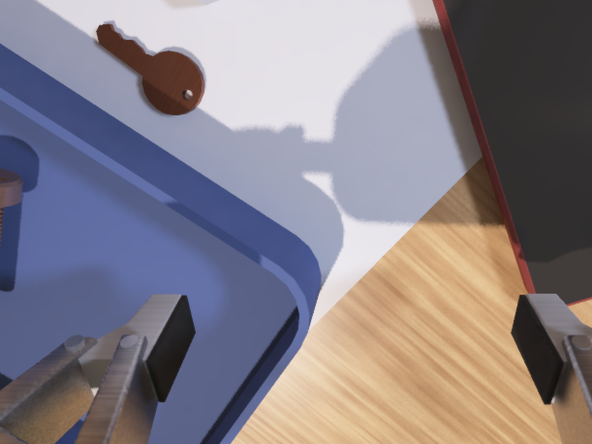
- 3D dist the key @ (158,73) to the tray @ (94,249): 79 millimetres.
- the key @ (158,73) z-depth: 164 millimetres.
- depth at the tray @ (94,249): 189 millimetres.
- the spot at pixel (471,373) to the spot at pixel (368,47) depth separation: 28 millimetres.
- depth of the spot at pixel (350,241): 172 millimetres.
